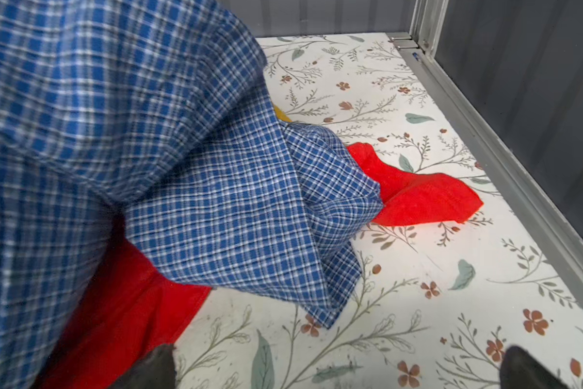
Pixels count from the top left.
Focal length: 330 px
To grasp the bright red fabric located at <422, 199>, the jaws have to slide right.
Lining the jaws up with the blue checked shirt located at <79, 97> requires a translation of 87 mm to the left and 59 mm up.
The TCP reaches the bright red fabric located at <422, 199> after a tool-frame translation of 68 mm to the right, 42 mm down and 157 mm forward.
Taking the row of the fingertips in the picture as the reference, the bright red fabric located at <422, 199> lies above it.
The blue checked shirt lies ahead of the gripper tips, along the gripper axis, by 51 mm.
